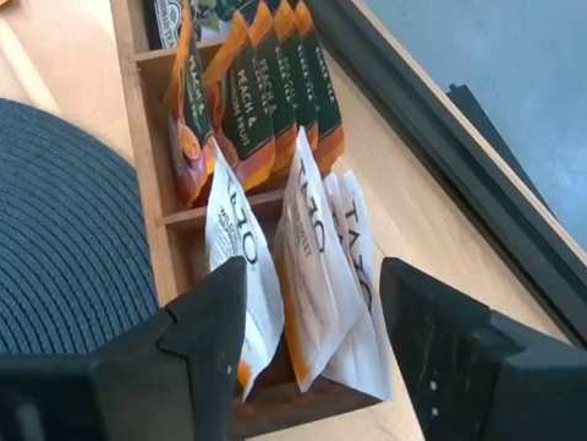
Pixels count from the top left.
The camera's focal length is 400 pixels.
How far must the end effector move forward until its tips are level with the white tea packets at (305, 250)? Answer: 1.9 centimeters.
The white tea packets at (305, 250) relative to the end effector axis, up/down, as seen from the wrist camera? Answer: 0.2 centimeters up.
